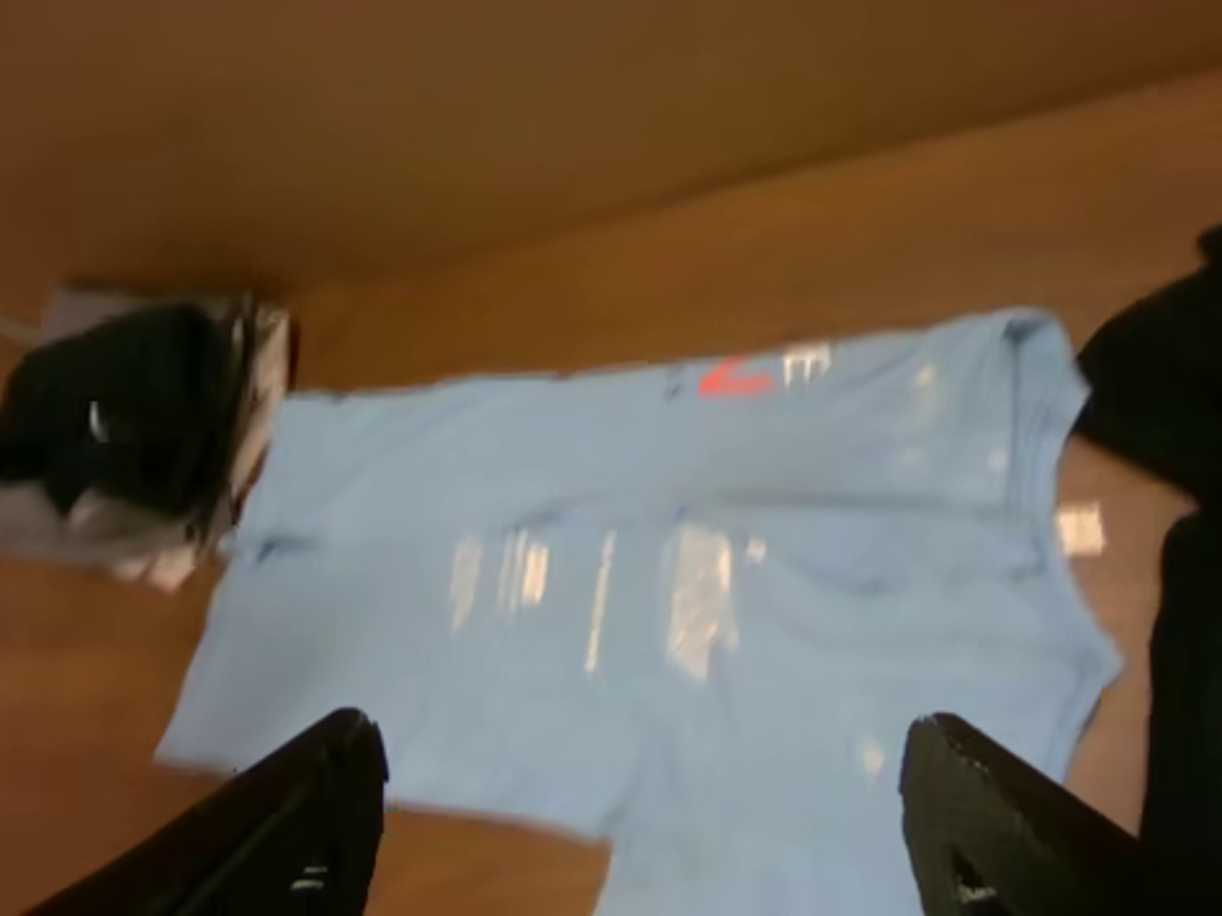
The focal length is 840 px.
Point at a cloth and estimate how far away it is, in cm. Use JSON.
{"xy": [644, 580], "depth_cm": 61.0}
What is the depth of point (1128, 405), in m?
0.519
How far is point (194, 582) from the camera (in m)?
0.779
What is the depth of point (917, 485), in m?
0.562
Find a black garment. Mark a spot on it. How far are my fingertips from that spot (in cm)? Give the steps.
Where the fingertips would meet: at (639, 756), depth ~ 9.5 cm
Black garment: at (114, 423), depth ~ 73.7 cm
Forward = object depth - fingertip depth = 73.7 - 9.5 = 64.2 cm
Right of the fingertips ~ -46.8 cm
Down from the fingertips ~ -5.8 cm
Total distance = sqrt(forward**2 + right**2 + down**2) = sqrt(64.2**2 + (-46.8)**2 + (-5.8)**2) = 79.7 cm
